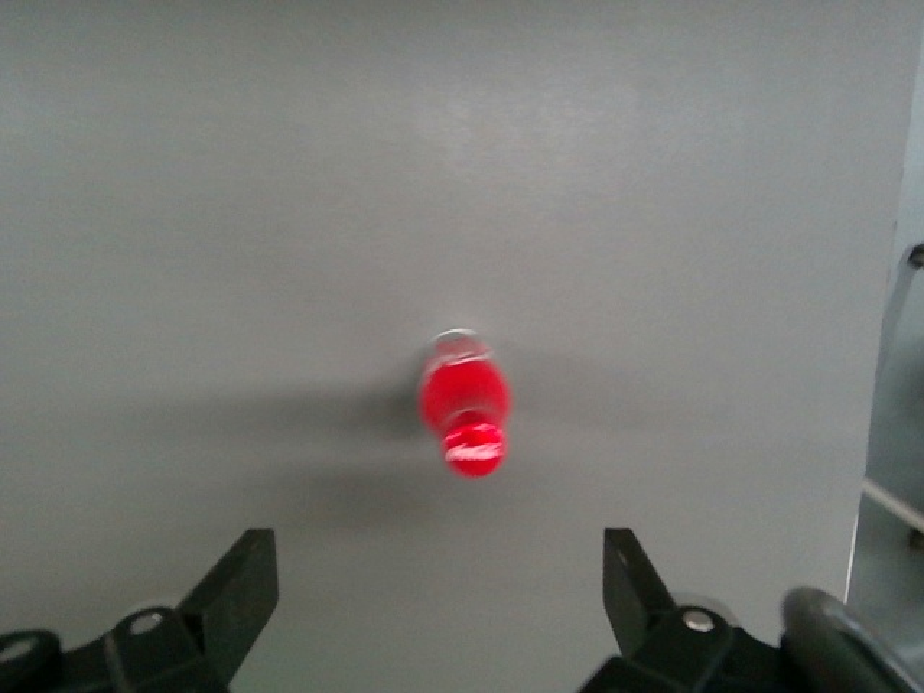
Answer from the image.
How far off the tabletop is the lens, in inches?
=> 17
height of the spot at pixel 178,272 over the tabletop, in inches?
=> 0
